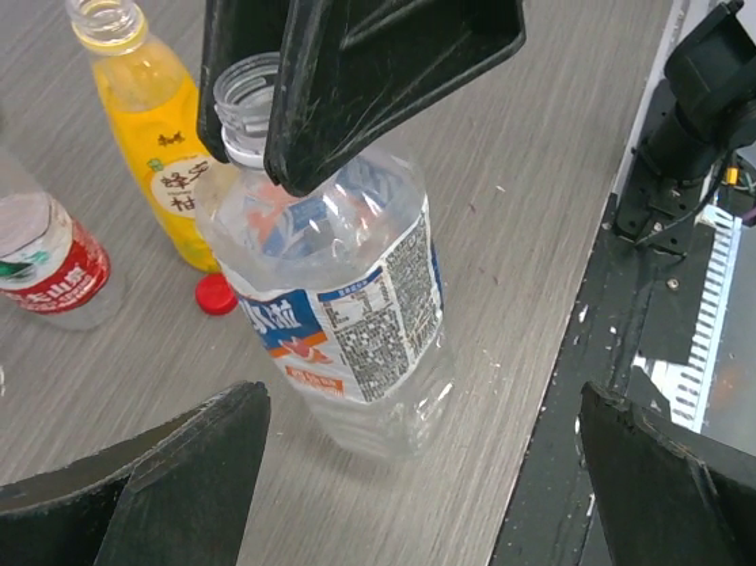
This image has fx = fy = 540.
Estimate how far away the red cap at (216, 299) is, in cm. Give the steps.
Real size ≈ 3.2 cm
Edge pixels: (203, 279), (225, 313)
Apparent size = √((225 - 203)² + (313 - 279)²) = 40 px
Depth = focal length × real size / apparent size = 540 × 3.2 / 40 = 43.2 cm
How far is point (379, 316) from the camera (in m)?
0.17
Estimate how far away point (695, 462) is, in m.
0.09
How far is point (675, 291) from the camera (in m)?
0.47
